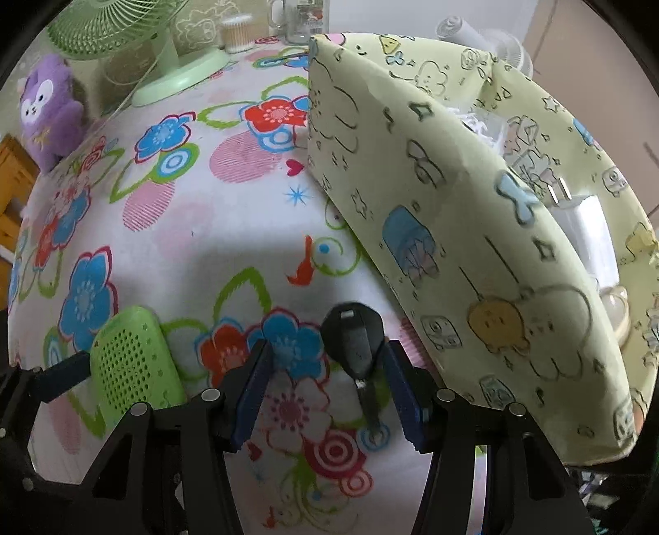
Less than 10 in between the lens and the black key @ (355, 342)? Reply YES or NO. YES.
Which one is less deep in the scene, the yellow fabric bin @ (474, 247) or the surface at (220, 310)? yellow fabric bin @ (474, 247)
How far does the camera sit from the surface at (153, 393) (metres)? 0.099
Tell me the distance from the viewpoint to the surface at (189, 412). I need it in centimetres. 6.5
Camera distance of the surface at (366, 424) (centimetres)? 11.2
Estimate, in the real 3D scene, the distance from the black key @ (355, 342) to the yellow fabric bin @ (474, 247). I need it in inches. 3.0
